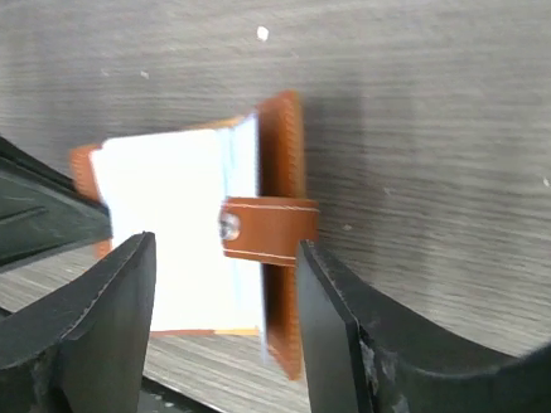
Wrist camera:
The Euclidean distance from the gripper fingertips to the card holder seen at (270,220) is 54 millimetres.
